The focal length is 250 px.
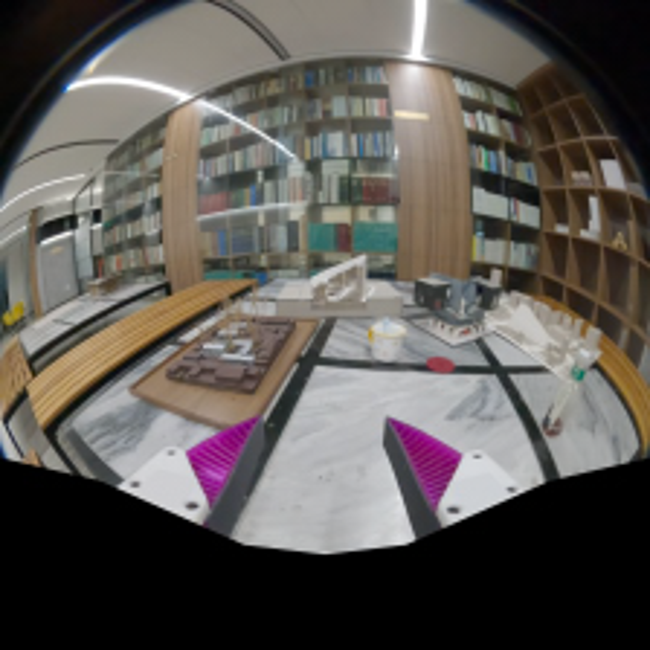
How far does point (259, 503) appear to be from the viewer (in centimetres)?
32.3

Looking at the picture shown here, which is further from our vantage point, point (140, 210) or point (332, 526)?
point (140, 210)

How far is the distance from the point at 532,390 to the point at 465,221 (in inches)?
81.92

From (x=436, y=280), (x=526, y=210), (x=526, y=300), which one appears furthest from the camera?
(x=526, y=210)

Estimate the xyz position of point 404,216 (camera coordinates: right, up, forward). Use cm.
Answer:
(75.4, 102.6, 217.6)

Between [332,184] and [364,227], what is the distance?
0.543m

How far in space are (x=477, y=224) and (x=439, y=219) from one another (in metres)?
0.719

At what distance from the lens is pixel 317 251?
2.507 metres

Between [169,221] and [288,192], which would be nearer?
[288,192]

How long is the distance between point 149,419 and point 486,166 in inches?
120.11

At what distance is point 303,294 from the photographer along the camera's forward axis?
1.114 meters

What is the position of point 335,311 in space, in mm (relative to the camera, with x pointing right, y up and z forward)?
(41, 52, 1069)

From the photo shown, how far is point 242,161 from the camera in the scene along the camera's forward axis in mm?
2253

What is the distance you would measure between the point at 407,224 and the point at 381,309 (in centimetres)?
153.8

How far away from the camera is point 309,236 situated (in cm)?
246.3

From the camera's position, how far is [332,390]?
0.617m

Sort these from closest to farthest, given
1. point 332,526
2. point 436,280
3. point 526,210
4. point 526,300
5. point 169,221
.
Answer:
1. point 332,526
2. point 436,280
3. point 526,300
4. point 526,210
5. point 169,221

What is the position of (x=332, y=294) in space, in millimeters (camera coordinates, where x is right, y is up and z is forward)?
(31, 132, 1122)

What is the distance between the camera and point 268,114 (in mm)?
1992

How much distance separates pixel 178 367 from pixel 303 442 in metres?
0.440

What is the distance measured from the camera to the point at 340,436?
1.548 ft

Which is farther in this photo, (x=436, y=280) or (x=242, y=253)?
(x=242, y=253)

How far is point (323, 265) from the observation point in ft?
8.767
